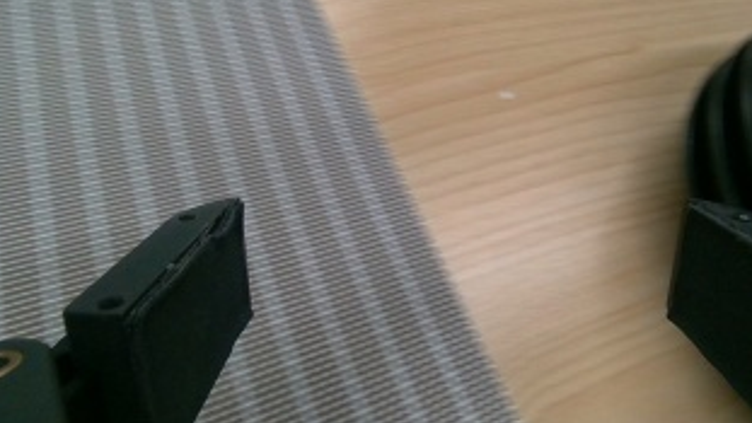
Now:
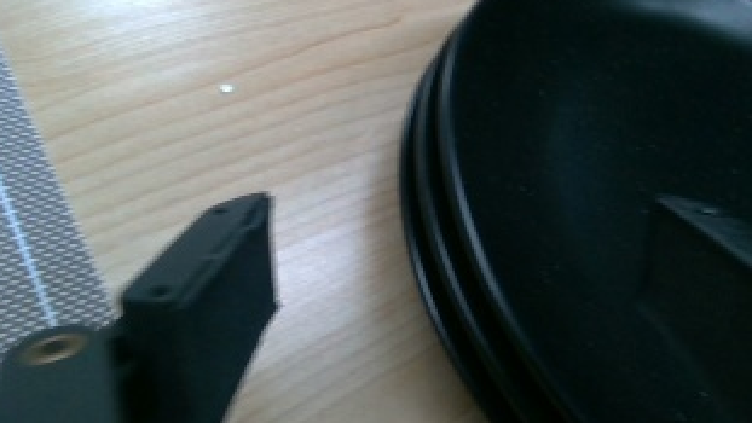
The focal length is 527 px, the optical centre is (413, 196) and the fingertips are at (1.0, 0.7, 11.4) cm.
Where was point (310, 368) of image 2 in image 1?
[597, 340]
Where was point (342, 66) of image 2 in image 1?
[595, 85]
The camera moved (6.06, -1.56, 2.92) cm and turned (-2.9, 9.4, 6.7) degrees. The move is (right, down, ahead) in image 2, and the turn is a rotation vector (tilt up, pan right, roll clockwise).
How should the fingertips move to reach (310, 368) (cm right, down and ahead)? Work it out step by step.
Same point in image 1: (597, 340)
Lens distortion: small
Without the rotation = (597, 340) rotated by (2.9, -9.4, -6.7) degrees = (516, 290)
Disparity in x = 516 − 310 = 206 px
Pixels from centre = 516 − 413 = 103 px
Depth = (focal length × move right − pixels from centre × move ahead) / disparity = (527 × 6.06 − 103 × 2.92) / 206 = (3193.62 − 300.76) / 206 = 2892.86 / 206 = 14.0 cm
Right of the camera = (x − centre x) × depth / focal length = (310 − 413) × 14.0 / 527 = -2.7 cm
Down from the camera = (y − centre y) × depth / focal length = (368 − 196) × 14.0 / 527 = 4.6 cm
Offset = (right, down, depth) − fingertips = (-2.7, 4.6, 14.0) − (1.0, 0.7, 11.4) = (-3.7, 3.9, 2.6) cm
Between the fingers? no
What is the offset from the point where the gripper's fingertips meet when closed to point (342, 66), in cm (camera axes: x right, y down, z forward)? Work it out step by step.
Same point in image 1: (595, 85)
Lens distortion: small
Without the rotation = (595, 85) rotated by (2.9, -9.4, -6.7) degrees = (489, 47)
Disparity in x = 489 − 342 = 147 px
Pixels from centre = 489 − 413 = 76 px
Depth = (focal length × move right − pixels from centre × move ahead) / disparity = (527 × 6.06 − 76 × 2.92) / 147 = (3193.62 − 221.92) / 147 = 2971.7 / 147 = 20.2 cm
Right of the camera = (x − centre x) × depth / focal length = (342 − 413) × 20.2 / 527 = -2.7 cm
Down from the camera = (y − centre y) × depth / focal length = (66 − 196) × 20.2 / 527 = -5.0 cm
Offset = (right, down, depth) − fingertips = (-2.7, -5.0, 20.2) − (1.0, 0.7, 11.4) = (-3.7, -5.7, 8.8) cm
Between the fingers? no
